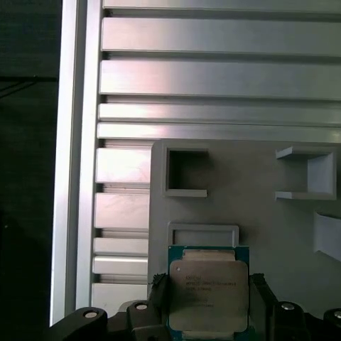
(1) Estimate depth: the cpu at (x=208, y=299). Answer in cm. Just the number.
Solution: 14.7
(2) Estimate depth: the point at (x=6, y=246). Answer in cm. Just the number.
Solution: 113.4
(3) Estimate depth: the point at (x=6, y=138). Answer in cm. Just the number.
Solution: 116.6
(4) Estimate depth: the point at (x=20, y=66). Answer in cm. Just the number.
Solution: 117.7
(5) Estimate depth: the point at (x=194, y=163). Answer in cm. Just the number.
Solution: 24.2
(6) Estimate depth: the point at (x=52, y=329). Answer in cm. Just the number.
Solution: 9.7
